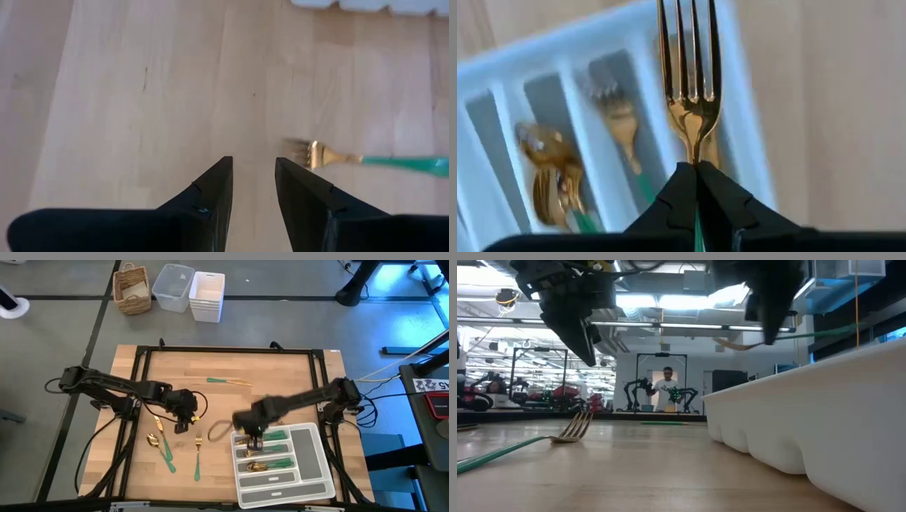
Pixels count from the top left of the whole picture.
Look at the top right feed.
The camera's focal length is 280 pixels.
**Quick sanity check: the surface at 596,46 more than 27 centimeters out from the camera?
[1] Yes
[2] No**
[2] No

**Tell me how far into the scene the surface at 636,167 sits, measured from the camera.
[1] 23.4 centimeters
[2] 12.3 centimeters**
[1] 23.4 centimeters

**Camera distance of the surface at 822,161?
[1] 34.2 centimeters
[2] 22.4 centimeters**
[2] 22.4 centimeters

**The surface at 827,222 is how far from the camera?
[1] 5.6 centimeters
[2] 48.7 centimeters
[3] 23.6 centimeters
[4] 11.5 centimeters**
[3] 23.6 centimeters

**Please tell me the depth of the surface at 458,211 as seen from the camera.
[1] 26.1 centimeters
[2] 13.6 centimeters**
[1] 26.1 centimeters

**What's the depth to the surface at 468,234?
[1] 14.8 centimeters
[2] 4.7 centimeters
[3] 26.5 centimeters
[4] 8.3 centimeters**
[3] 26.5 centimeters

